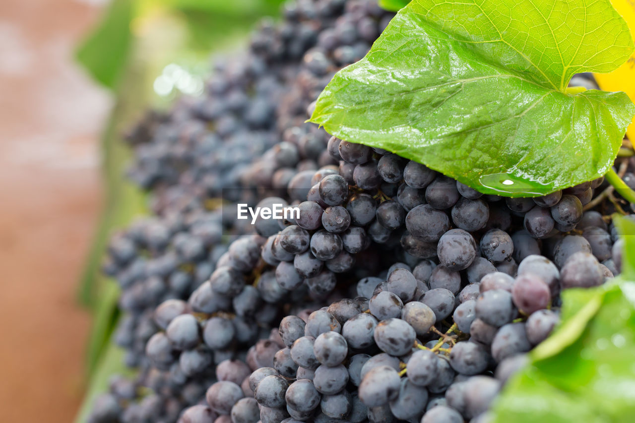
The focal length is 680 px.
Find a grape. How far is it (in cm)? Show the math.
Location: (426, 223)
Opposite edges: (406, 217), (449, 228)
Apparent size = √((449 − 406)² + (228 − 217)²) = 44 px
True size ≈ 1.6 cm
Depth = focal length × true size / apparent size = 680 × 1.6 / 44 = 24.7 cm
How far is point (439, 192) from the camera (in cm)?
24.0
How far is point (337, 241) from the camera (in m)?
0.251
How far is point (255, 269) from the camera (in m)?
0.285
